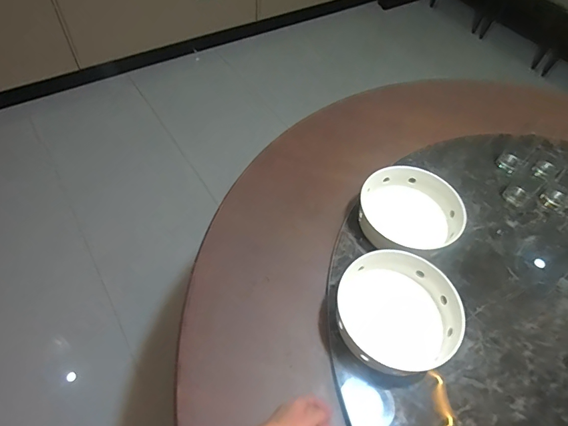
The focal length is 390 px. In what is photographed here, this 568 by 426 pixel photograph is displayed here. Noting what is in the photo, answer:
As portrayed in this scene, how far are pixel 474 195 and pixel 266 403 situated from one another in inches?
29.59

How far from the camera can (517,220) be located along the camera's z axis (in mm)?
990

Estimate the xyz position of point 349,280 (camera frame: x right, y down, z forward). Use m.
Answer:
(0.131, 0.135, 0.776)

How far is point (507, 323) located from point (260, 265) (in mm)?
536

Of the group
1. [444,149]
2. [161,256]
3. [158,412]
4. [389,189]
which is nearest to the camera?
[158,412]

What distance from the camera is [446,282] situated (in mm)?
763

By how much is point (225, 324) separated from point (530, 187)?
82.3 centimetres

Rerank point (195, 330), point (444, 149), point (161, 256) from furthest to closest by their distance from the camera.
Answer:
1. point (161, 256)
2. point (444, 149)
3. point (195, 330)

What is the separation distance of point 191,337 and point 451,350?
0.49 metres

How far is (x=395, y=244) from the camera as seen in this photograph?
844mm

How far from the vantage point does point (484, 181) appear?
1.12 m

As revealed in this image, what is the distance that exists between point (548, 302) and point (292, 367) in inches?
22.49

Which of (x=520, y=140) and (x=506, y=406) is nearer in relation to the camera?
(x=506, y=406)

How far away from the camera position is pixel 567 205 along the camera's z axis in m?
0.98

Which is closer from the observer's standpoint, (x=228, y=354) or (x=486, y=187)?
(x=228, y=354)

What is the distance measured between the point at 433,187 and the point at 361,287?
35.4 centimetres

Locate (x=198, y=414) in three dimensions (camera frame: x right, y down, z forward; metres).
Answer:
(-0.152, 0.357, 0.684)

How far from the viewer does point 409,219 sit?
2.941 feet

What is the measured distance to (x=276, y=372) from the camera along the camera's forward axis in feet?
2.39

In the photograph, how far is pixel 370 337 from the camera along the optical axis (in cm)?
71.4

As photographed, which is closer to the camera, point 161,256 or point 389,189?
point 389,189

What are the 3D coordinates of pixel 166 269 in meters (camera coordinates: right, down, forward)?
(-0.537, 0.257, 1.765)

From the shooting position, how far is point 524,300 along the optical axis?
2.780 ft
